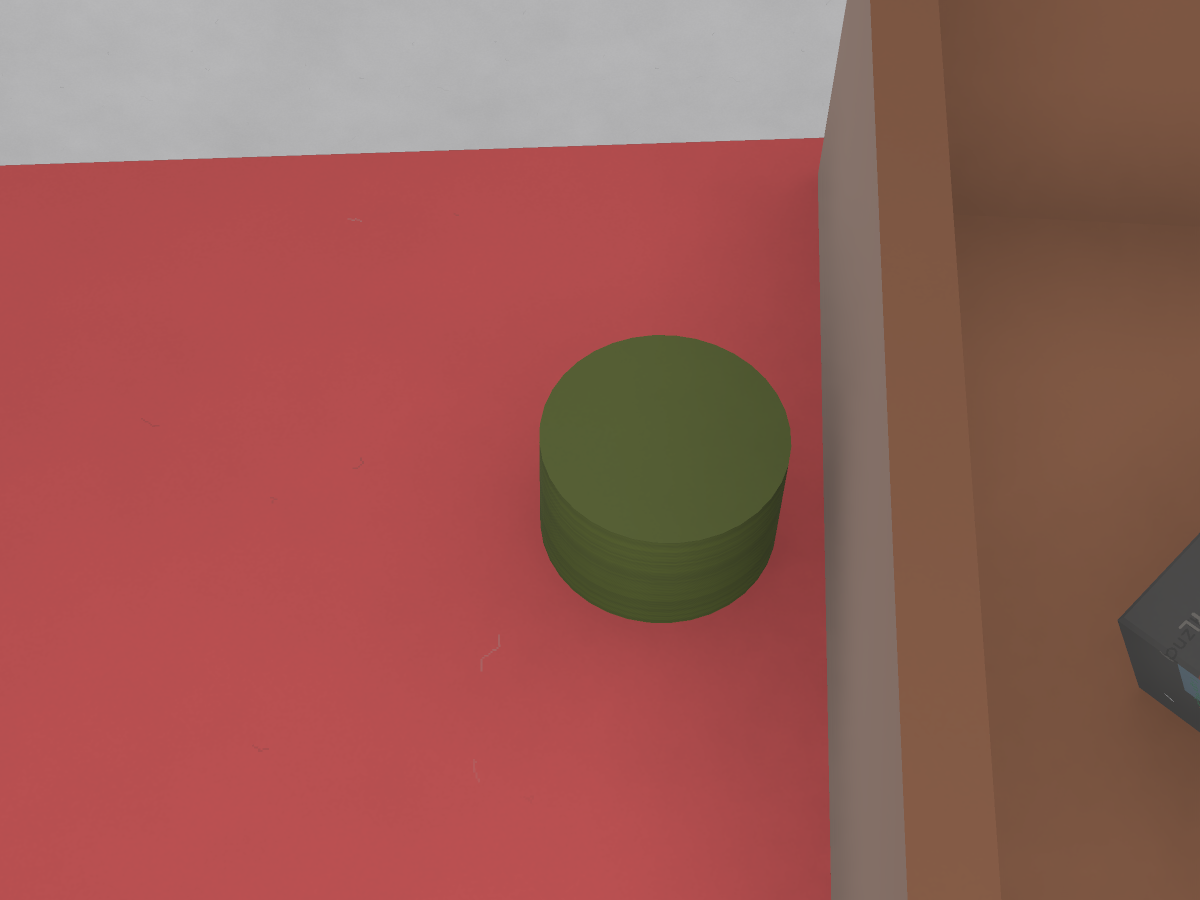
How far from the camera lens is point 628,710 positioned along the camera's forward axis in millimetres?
334

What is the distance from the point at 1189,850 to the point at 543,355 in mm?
149

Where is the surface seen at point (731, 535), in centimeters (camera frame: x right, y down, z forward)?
(2.2, 1.4, 32.4)

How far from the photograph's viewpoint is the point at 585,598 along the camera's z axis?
345mm

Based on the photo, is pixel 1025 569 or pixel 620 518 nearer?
pixel 620 518

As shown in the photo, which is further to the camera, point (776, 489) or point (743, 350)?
point (743, 350)

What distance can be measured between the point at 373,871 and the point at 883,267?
0.419 feet

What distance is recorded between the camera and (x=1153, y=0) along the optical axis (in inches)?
13.57

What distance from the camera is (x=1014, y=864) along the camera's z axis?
316 mm

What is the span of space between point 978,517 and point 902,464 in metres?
0.09

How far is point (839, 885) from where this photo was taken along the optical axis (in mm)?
306

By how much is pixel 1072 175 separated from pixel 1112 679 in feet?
0.35

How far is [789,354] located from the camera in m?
0.38

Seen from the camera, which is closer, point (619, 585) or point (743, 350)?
point (619, 585)

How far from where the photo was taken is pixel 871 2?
325mm

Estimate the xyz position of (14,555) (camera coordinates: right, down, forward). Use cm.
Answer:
(-10.6, 1.9, 34.9)

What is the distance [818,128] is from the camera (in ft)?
3.04

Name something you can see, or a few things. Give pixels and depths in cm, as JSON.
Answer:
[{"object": "cylinder", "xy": [662, 477], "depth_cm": 32.8}]
